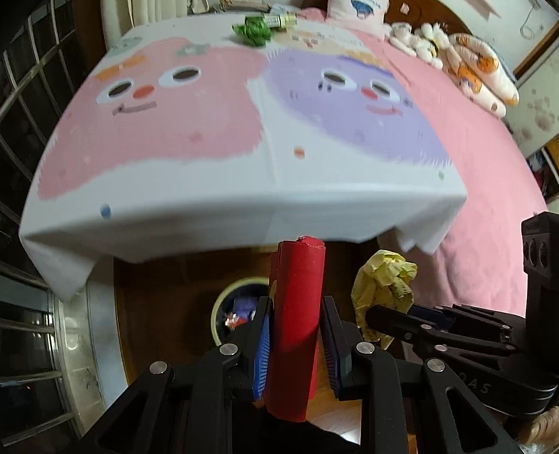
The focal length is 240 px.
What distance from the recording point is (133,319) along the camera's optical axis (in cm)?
71.9

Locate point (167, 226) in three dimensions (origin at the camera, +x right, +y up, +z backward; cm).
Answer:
(-12.4, 0.2, -24.1)

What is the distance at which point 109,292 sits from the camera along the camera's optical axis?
643 mm

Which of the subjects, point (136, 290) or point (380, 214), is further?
point (136, 290)

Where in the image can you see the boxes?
(282, 20)

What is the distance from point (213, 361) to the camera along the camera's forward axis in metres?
0.065

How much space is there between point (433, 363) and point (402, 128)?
38.2 centimetres

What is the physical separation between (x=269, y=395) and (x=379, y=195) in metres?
0.255

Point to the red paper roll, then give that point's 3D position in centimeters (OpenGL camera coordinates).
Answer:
[298, 322], at (0.7, -3.9, -9.2)

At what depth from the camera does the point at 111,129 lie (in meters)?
0.236

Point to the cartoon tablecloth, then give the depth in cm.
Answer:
(268, 165), 24.8 cm

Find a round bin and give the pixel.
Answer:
(223, 310)

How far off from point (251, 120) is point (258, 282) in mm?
467

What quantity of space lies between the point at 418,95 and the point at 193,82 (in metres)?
0.930

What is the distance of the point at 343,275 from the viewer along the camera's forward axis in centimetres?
95.2

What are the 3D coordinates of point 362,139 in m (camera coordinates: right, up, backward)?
(0.112, 0.123, -0.296)

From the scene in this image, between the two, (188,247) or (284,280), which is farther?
(188,247)

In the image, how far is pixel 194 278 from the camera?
83.1 cm

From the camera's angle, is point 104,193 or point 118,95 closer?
point 104,193

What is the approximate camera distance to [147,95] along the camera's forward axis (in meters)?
0.270

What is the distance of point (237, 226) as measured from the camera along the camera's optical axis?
27.7 cm

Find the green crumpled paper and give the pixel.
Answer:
(252, 29)
